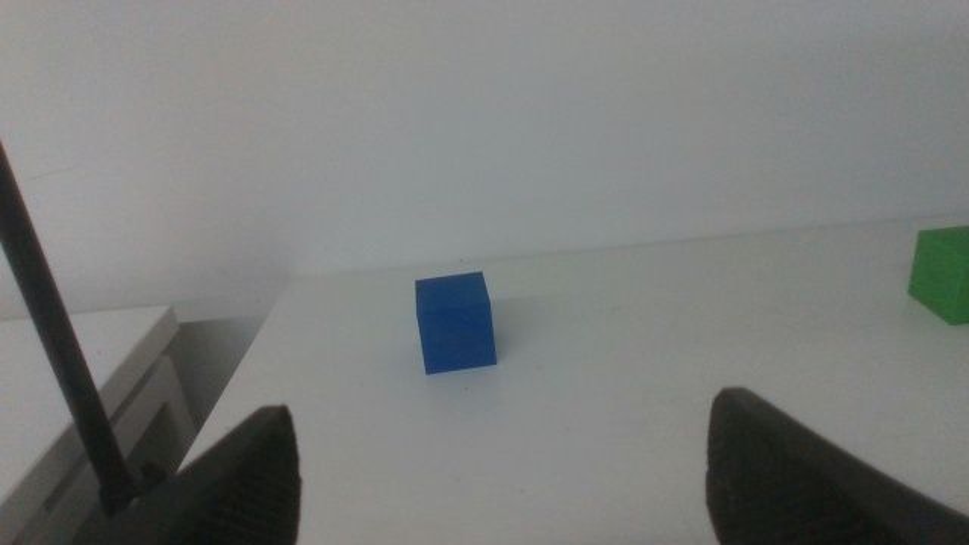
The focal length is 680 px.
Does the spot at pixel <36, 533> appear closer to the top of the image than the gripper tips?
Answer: No.
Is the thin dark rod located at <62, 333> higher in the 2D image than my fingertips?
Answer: Yes.
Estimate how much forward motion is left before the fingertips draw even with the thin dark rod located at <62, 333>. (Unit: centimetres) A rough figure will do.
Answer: It's 29 cm.
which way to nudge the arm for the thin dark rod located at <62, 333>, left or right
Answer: Should be left.
